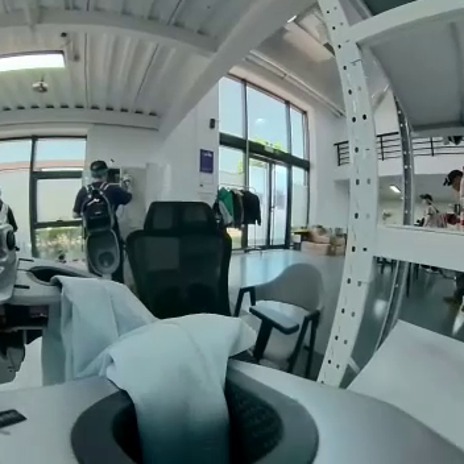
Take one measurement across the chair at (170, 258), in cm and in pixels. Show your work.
True size ≈ 49.0 cm
Edges: (129, 261), (230, 255)
Size in pixels = sqrt((230 - 129)^2 + (261 - 255)^2) = 101 px
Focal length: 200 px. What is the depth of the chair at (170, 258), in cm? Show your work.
Depth = focal length * true size / size in pixels = 200 * 49.0 / 101 = 97.0 cm
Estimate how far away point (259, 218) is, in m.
4.120
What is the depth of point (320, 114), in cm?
471.4
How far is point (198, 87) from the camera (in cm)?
188.5
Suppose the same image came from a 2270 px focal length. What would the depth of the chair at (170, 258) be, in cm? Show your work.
Depth = focal length * true size / size in pixels = 2270 * 49.0 / 101 = 1101.3 cm
